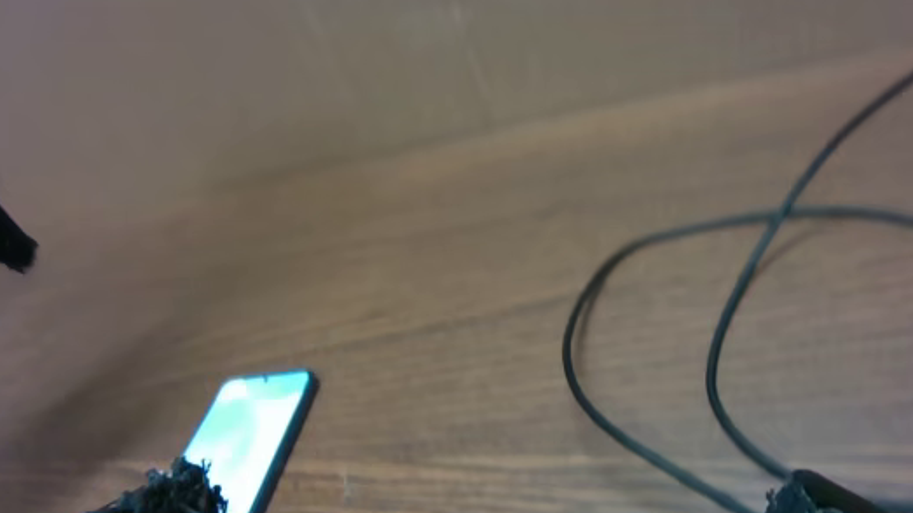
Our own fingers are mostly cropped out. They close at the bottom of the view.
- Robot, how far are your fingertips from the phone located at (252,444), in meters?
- 0.288 metres
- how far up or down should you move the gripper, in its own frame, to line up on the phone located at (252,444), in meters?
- 0.150 metres down
